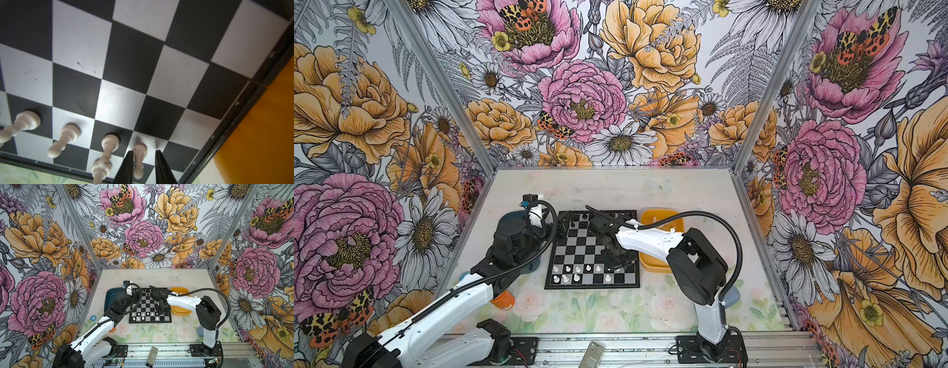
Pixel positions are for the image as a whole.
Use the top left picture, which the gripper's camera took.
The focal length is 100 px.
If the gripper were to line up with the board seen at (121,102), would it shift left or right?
left
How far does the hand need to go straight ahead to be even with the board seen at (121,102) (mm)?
12 mm
